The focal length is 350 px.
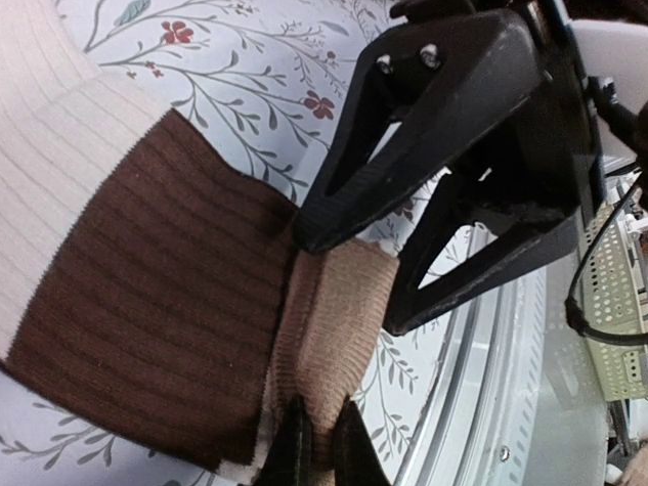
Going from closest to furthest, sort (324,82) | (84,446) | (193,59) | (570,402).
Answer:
(84,446) < (193,59) < (324,82) < (570,402)

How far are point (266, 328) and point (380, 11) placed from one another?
0.936 ft

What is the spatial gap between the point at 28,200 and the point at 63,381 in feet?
0.150

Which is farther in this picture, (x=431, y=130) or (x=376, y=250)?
(x=376, y=250)

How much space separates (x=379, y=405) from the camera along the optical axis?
122 mm

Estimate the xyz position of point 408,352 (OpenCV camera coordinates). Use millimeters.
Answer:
(36, 47, 141)

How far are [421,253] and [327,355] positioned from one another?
5.8cm

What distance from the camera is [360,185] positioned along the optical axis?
0.082m

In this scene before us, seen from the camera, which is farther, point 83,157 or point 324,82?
point 324,82

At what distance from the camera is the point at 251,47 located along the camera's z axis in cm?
14.0

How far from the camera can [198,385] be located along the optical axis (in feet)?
0.259

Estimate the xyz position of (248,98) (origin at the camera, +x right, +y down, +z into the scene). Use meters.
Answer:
(-0.030, -0.058, 0.129)

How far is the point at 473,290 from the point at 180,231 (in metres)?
0.090

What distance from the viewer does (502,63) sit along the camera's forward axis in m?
0.065

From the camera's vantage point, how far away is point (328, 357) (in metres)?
0.088

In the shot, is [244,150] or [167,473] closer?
[167,473]

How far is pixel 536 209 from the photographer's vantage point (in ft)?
0.346

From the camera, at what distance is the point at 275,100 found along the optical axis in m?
0.139

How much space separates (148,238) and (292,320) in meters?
0.045

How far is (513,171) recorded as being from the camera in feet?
0.394

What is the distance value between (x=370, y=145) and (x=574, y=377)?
366 millimetres

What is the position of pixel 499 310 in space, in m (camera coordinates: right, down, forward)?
(0.115, 0.044, 0.207)

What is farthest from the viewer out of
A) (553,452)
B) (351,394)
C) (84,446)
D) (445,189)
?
(553,452)
